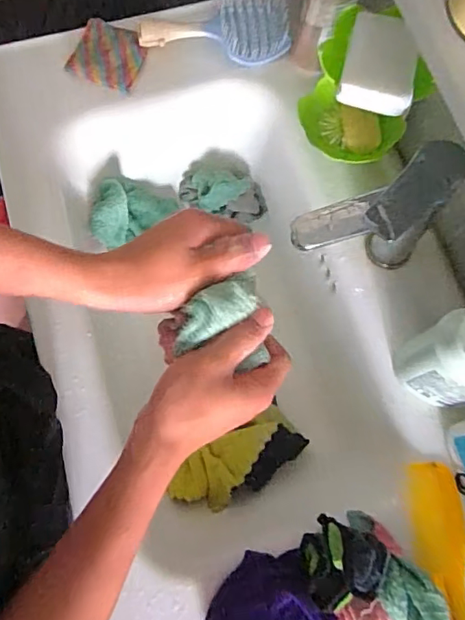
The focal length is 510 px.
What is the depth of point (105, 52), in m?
0.637
